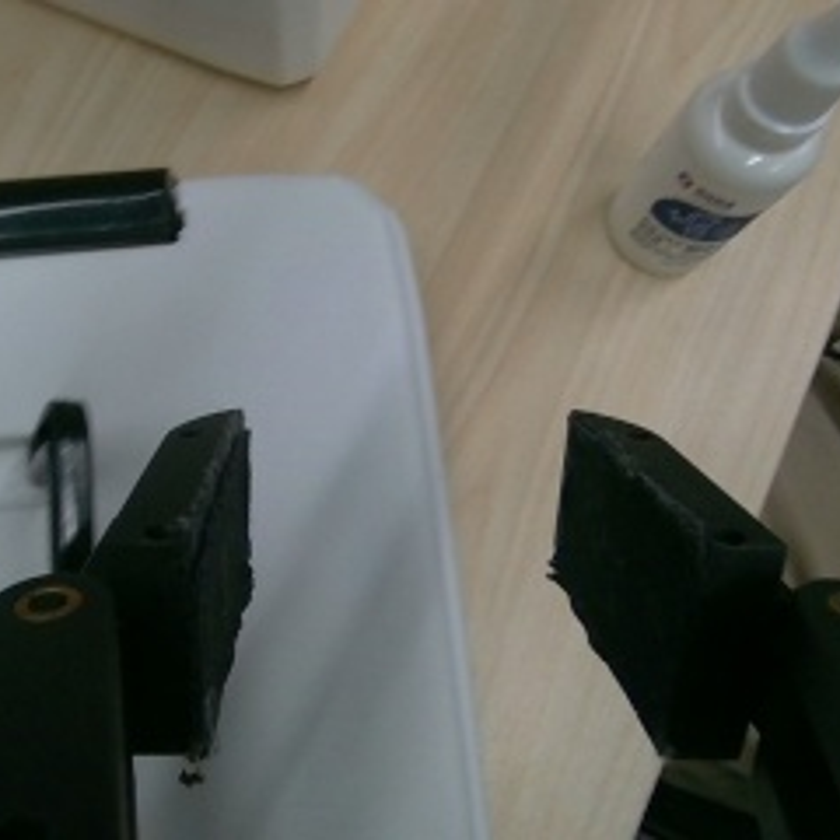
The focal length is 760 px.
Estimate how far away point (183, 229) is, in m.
0.18
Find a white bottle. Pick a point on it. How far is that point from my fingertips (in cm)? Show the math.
Where the fingertips would meet: pixel (404, 471), depth ≈ 11.4 cm
White bottle: pixel (740, 148), depth ≈ 16.1 cm
Forward = object depth - fingertip depth = 16.1 - 11.4 = 4.7 cm
Right of the fingertips ≈ 7.6 cm
Down from the fingertips ≈ -6.5 cm
Straight-line distance = √(forward² + right² + down²) = √(4.7² + 7.6² + (-6.5)²) = 11.0 cm
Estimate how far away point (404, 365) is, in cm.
17.8
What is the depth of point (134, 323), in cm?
17.7
